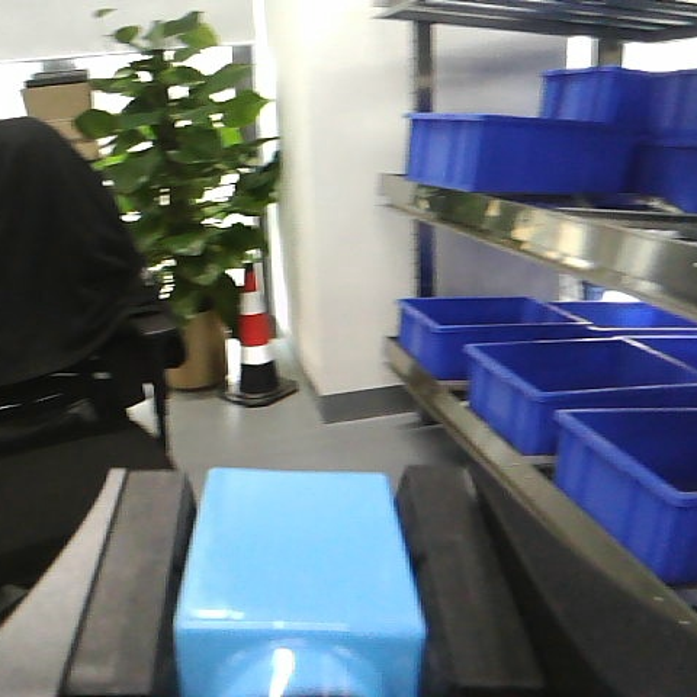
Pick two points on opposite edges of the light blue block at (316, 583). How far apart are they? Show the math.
True size ≈ 2.7 cm
Endpoints: (183, 583), (413, 583)
Apparent size = 413 - 183 = 230 px
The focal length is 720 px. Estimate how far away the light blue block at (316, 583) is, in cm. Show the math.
Distance = focal length × true size / apparent size = 720 × 2.7 / 230 = 8.5 cm
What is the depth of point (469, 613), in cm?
8.2
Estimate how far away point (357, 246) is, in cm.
231.9
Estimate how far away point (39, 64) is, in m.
2.851
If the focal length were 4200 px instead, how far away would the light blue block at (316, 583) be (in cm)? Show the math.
Distance = focal length × true size / apparent size = 4200 × 2.7 / 230 = 49.3 cm
